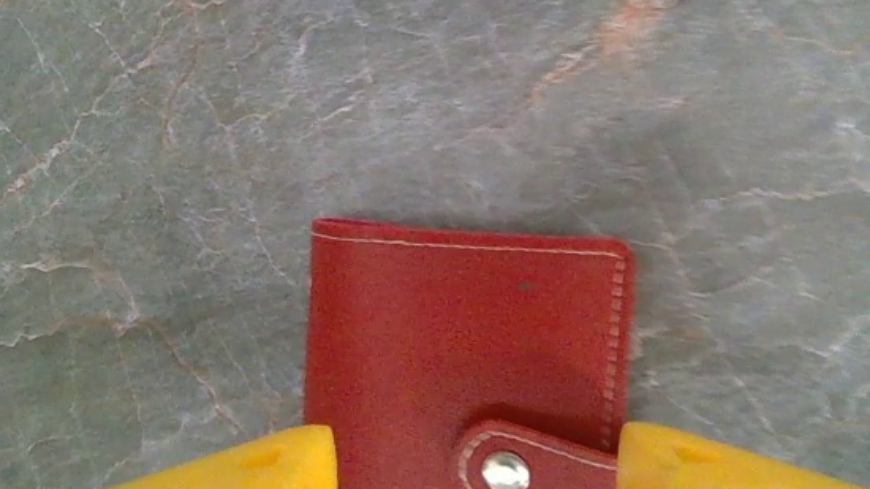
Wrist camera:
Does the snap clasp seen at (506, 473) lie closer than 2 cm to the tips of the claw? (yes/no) No
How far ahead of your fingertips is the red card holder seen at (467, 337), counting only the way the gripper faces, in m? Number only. 0.047
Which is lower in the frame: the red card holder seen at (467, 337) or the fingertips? The fingertips
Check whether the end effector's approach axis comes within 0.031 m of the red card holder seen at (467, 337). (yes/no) Yes
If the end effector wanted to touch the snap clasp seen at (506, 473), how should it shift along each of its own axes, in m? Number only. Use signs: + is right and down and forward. [0.007, 0.038, 0.030]
